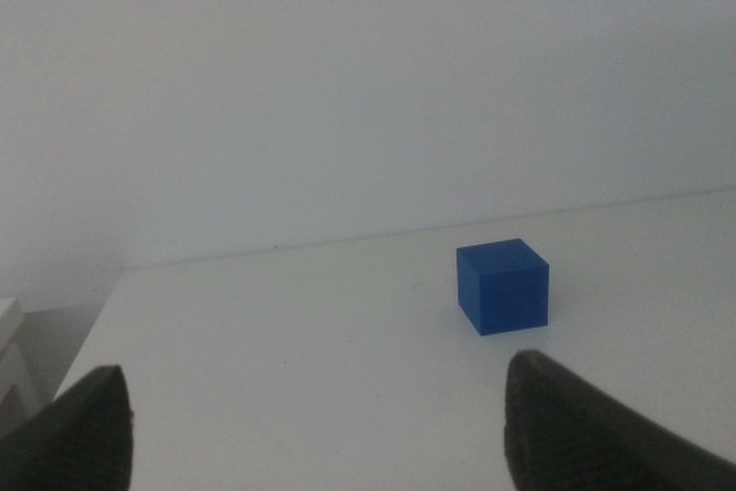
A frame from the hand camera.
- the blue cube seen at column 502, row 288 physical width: 6.5 centimetres
